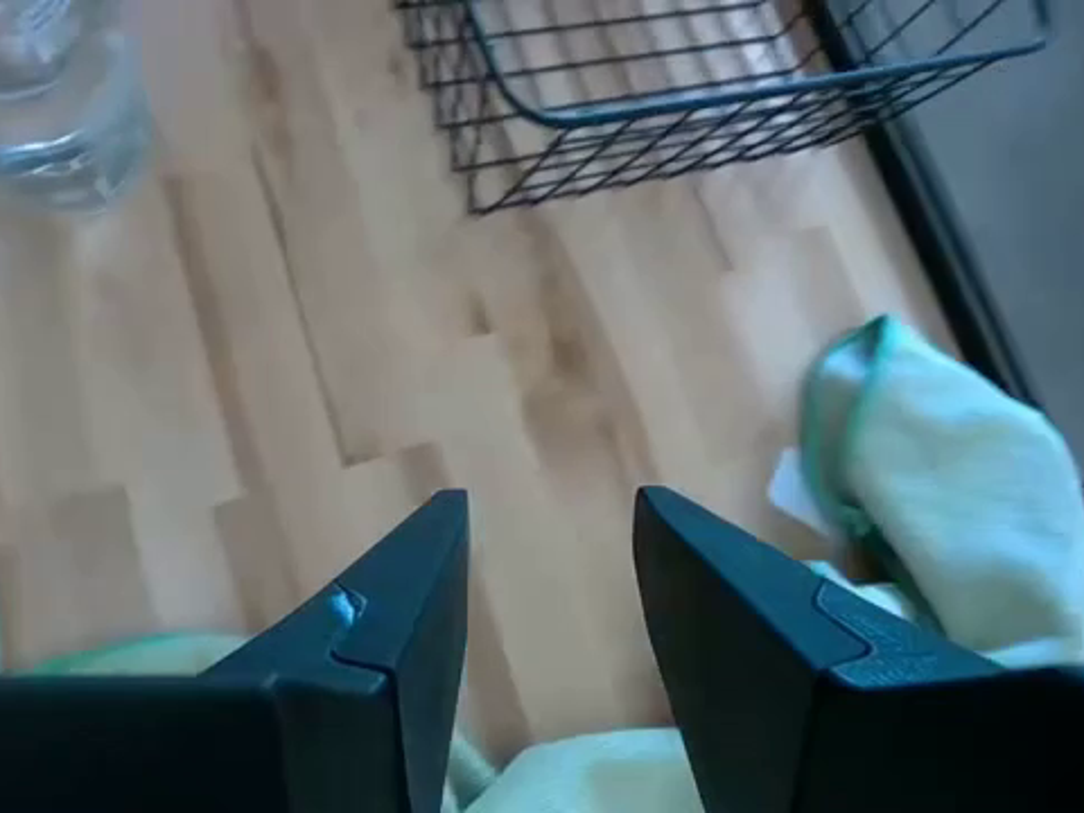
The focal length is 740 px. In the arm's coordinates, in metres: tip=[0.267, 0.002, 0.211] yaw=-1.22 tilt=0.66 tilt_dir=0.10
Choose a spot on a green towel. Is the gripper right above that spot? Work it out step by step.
Green towel: at (956, 488)
Going straight down, the gripper lands at: (426, 586)
Gap right in the image ~ 0.236 m
Gap up in the image ~ 0.043 m
Image right, in the arm's axes = (cos(yaw), sin(yaw)) = (cos(-1.22), sin(-1.22)) = (0.344, -0.939)
Image up, in the arm's axes = (-sin(yaw), cos(yaw)) = (0.939, 0.344)
Move = gap right * image right + gap up * image up = 0.236 * (0.344, -0.939) + 0.043 * (0.939, 0.344) = (0.122, -0.207) m
New position = tip + move = (0.267, 0.002) + (0.122, -0.207) = (0.389, -0.205) m
Length of the move = sqrt(0.122**2 + (-0.207)**2) = 0.240 m
Lined up (within 0.02 m)? 0.240 >= 0.02, so no
